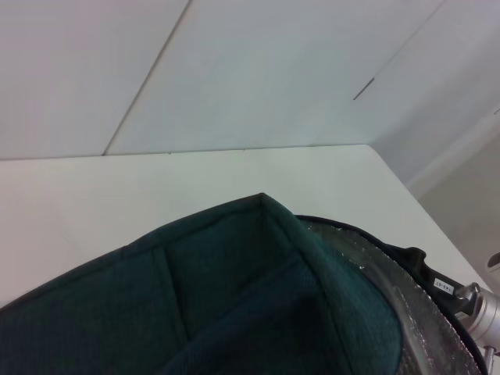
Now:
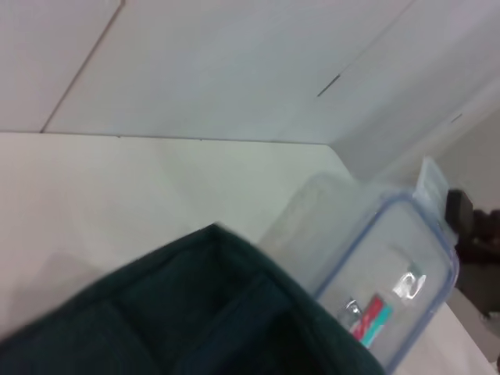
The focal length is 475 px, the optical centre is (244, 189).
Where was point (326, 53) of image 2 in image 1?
[357, 61]
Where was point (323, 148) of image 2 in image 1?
[363, 148]
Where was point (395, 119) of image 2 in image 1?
[435, 114]
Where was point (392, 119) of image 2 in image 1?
[431, 115]
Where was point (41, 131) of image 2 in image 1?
[103, 154]
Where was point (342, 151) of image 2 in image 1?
[382, 149]
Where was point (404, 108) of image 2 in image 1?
[443, 103]
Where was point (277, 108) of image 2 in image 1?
[314, 115]
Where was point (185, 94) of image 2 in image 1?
[226, 111]
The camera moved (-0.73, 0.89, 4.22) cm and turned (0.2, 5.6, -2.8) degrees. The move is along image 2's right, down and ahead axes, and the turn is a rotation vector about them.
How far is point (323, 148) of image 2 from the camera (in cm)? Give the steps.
Same point in image 1: (363, 148)
Lens distortion: small
Corrected for the turn = (363, 148) rotated by (-0.2, -5.6, 2.8) degrees = (316, 155)
Shift in x = 316 - 323 = -7 px, too small to triangulate
Estimated depth ≈ 86.0 cm
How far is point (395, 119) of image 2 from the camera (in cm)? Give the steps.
Same point in image 1: (435, 114)
Lens distortion: small
Corrected for the turn = (435, 114) rotated by (-0.2, -5.6, 2.8) degrees = (386, 126)
Shift in x = 386 - 395 = -9 px, too small to triangulate
Estimated depth ≈ 93.4 cm
